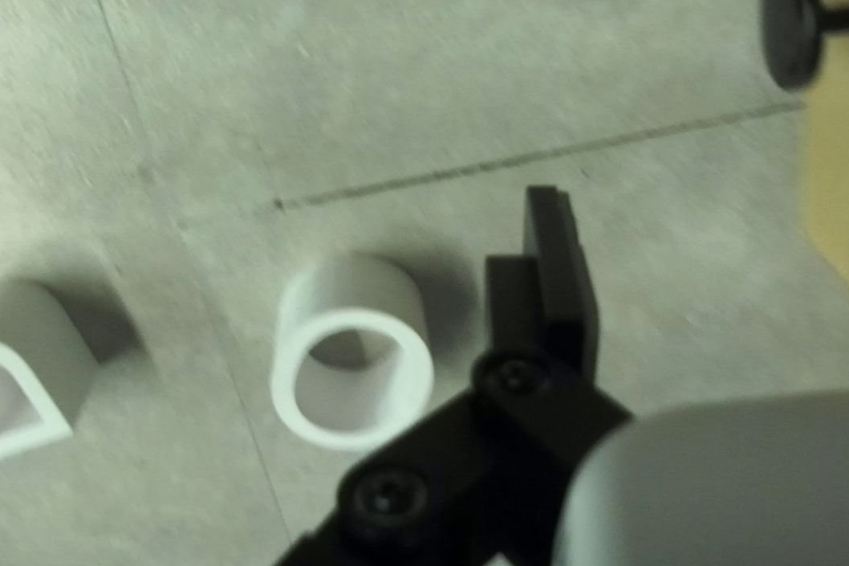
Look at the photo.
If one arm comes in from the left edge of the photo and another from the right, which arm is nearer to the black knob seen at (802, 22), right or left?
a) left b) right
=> b
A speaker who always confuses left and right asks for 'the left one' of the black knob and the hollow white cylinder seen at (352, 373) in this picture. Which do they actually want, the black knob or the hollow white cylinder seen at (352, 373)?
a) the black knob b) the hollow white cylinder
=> a
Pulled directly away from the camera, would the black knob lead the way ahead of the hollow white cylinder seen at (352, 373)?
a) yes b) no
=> b
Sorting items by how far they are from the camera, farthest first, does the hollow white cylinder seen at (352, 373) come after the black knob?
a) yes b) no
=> b
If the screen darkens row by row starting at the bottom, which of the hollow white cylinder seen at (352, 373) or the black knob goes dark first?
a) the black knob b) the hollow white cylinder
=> b
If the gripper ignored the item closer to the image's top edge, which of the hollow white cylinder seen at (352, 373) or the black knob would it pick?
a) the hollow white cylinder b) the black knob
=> a
